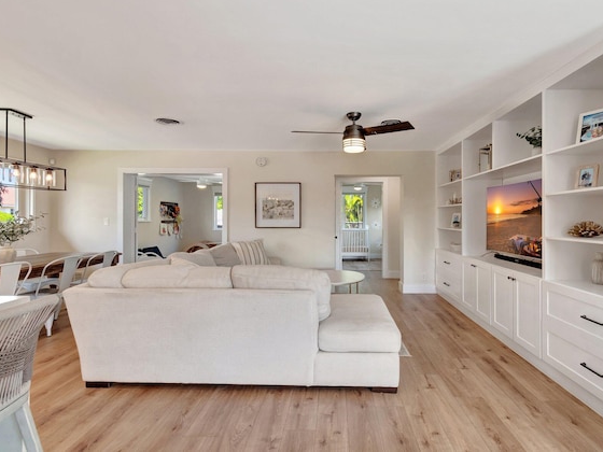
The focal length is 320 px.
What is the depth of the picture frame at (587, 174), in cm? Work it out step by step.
Edges: (587, 165), (587, 187)
True span ≈ 16.5 cm
Span in the image = 187 − 165 = 22 px
Depth = focal length × true span ÷ span in the image = 320 × 16.5 ÷ 22 = 240.0 cm
